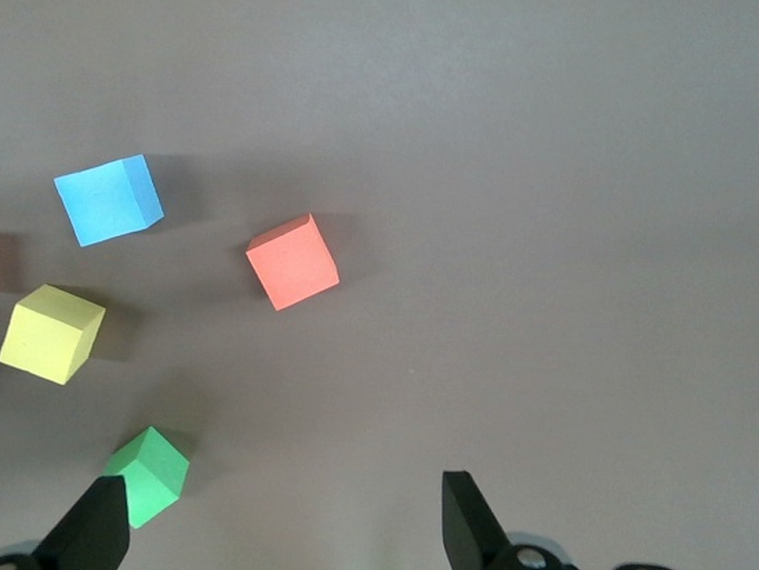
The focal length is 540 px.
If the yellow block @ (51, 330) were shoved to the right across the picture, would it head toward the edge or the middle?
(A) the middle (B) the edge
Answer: (A) the middle
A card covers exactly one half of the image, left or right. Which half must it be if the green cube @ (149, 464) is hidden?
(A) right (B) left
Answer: (B) left
